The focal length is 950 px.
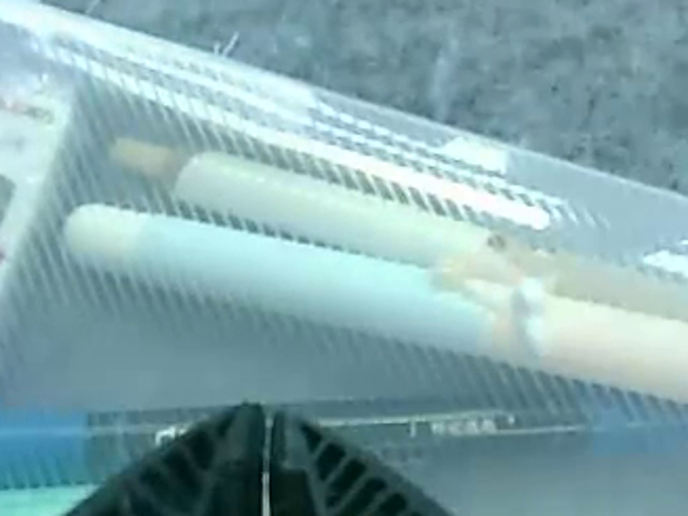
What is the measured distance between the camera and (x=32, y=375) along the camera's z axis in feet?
0.479

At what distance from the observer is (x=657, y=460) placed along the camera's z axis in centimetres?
15.2

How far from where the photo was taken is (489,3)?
0.180 m

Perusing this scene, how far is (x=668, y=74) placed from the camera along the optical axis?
17.5 centimetres

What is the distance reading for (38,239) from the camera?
15.5 cm

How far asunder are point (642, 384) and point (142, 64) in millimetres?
97

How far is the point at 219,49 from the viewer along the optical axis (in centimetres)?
17.6

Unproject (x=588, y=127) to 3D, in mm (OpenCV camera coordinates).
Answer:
(44, -23, 171)

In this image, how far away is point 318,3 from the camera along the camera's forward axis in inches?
7.08

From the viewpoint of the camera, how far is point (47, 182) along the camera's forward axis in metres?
0.157

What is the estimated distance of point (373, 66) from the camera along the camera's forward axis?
0.175m

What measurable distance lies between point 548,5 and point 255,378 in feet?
0.299

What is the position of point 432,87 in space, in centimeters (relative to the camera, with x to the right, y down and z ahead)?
(1.6, -3.1, 17.4)

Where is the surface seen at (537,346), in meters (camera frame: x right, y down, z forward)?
(0.030, 0.014, 0.149)

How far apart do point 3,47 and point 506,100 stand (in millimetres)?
89

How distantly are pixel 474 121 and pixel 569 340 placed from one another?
45mm

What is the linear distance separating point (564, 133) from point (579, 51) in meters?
0.017

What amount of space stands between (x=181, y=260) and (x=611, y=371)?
0.069m
